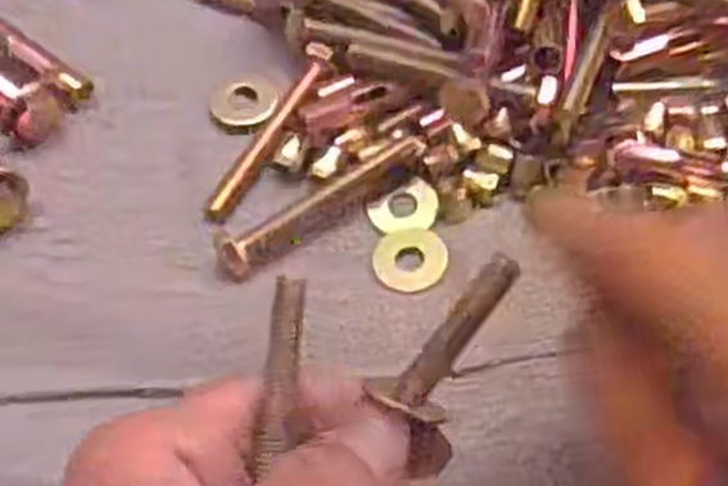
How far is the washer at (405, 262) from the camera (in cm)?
29.1
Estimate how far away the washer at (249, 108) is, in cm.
31.0
